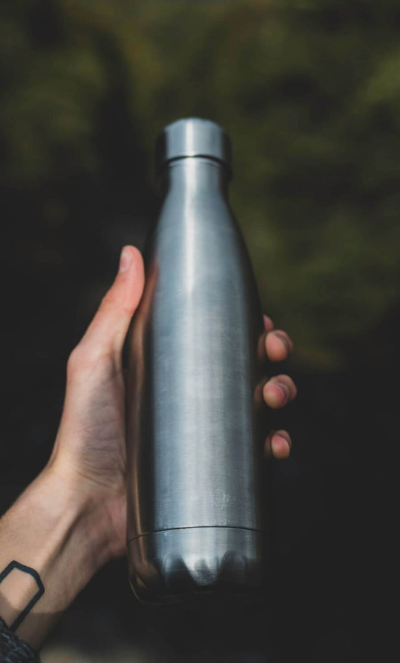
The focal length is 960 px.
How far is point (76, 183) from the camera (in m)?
0.754
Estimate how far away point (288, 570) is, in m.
0.739
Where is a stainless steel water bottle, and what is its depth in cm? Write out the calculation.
Pixel: (194, 386)
Opposite edges: (194, 599), (197, 118)
Apparent size = sqrt((197 - 194)^2 + (599 - 118)^2) = 481 px
Real size ≈ 25.6 cm
Distance from the camera = focal length * real size / apparent size = 960 * 25.6 / 481 = 51.1 cm
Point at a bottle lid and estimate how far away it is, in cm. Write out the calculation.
Pixel: (193, 142)
Opposite edges: (155, 142), (229, 141)
Apparent size = sqrt((229 - 155)^2 + (142 - 141)^2) = 74 px
Real size ≈ 4.3 cm
Distance from the camera = focal length * real size / apparent size = 960 * 4.3 / 74 = 55.8 cm
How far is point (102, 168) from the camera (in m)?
0.763
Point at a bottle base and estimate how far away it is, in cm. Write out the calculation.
Pixel: (197, 565)
Opposite edges: (129, 568), (266, 561)
Apparent size = sqrt((266 - 129)^2 + (568 - 561)^2) = 137 px
Real size ≈ 6.9 cm
Distance from the camera = focal length * real size / apparent size = 960 * 6.9 / 137 = 48.4 cm
